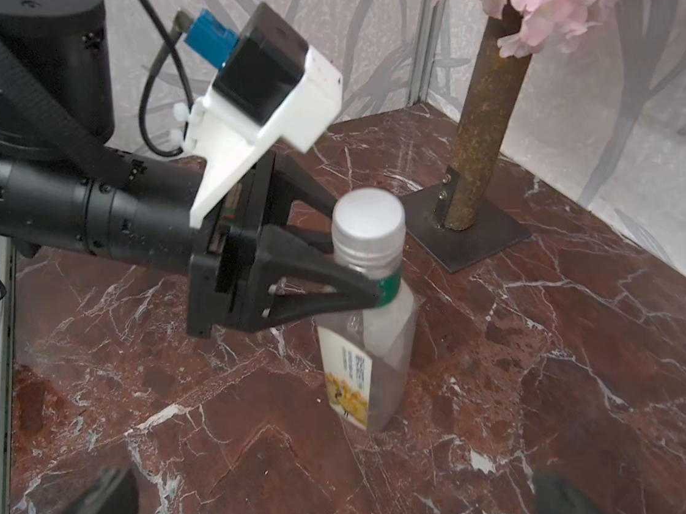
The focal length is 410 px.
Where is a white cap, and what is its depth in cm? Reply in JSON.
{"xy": [370, 212], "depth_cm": 22.6}
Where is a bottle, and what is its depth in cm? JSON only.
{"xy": [365, 339], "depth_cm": 26.9}
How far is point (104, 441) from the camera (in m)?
0.340
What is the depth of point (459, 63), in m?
0.759
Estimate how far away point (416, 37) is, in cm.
79.0
